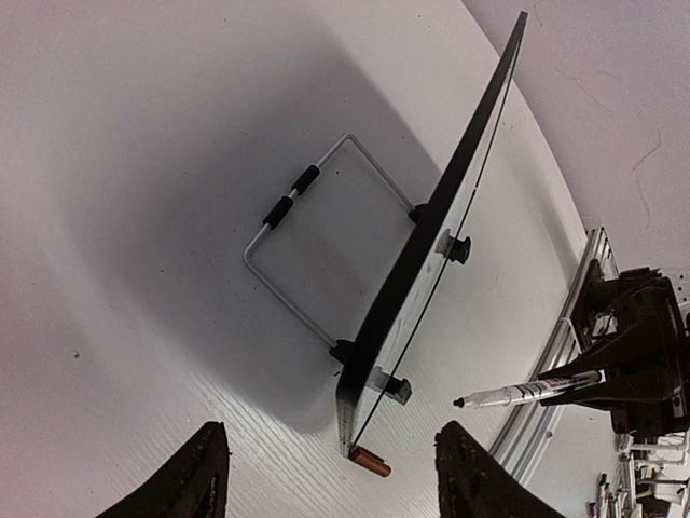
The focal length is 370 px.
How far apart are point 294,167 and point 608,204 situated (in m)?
0.66

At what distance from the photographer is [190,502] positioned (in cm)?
6.5

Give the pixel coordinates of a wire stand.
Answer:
(260, 231)

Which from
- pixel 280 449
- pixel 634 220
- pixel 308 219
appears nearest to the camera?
pixel 280 449

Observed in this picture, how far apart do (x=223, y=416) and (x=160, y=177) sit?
0.546 feet

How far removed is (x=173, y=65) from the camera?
247 millimetres

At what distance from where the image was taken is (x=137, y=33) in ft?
0.77

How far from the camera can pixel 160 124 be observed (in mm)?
235

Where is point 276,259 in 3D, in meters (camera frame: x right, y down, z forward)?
(-0.043, 0.005, 0.264)

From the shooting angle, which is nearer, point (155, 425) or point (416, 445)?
point (155, 425)

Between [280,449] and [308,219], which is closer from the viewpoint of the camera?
[280,449]

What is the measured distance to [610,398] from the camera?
0.16m

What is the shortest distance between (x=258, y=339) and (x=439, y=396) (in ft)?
0.62

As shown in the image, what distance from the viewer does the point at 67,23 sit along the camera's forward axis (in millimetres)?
201

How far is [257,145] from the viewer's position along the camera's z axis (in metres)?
0.28

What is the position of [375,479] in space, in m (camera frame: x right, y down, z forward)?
(0.034, 0.191, 0.268)

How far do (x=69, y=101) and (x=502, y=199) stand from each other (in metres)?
0.49

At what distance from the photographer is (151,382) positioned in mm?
200
